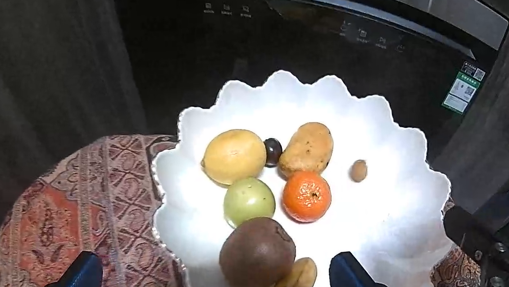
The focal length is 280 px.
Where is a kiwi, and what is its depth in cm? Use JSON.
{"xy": [257, 254], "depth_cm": 19.4}
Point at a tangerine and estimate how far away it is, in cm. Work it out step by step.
Position in the image: (307, 195)
Opposite edges: (306, 171), (306, 222)
Size in pixels = 222 - 171 = 51 px
Real size ≈ 4.7 cm
Depth = focal length × real size / size in pixels = 280 × 4.7 / 51 = 25.8 cm
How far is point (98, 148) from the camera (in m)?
0.343
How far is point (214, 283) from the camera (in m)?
0.199
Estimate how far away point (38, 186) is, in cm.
31.2
